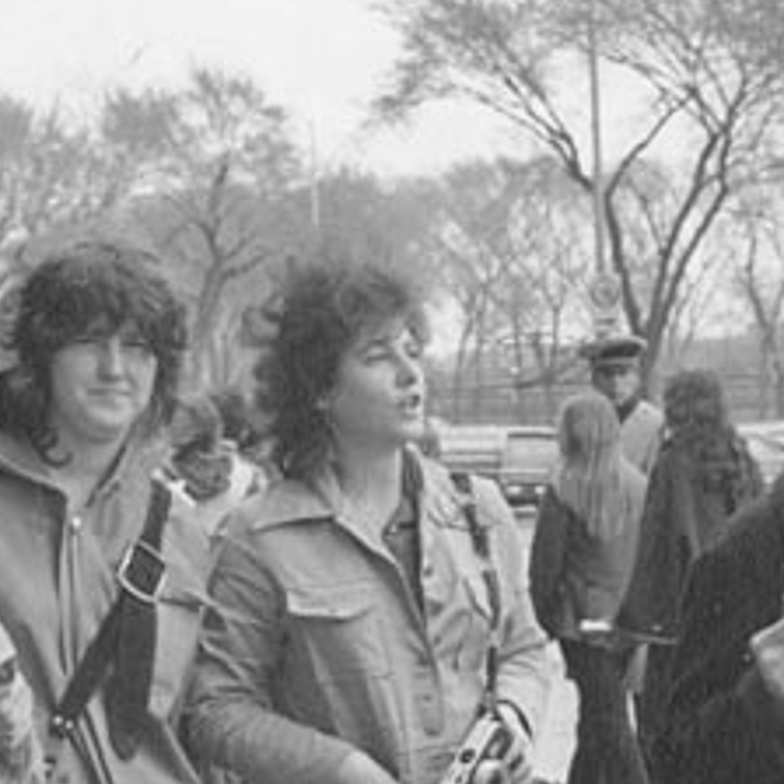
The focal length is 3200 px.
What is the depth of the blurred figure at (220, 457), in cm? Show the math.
Opposite edges: (178, 410), (238, 507)
Real size ≈ 28.6 cm
Apparent size = √((238 − 178)² + (507 − 410)²) = 114 px
Distance = focal length × real size / apparent size = 3200 × 28.6 / 114 = 802.8 cm
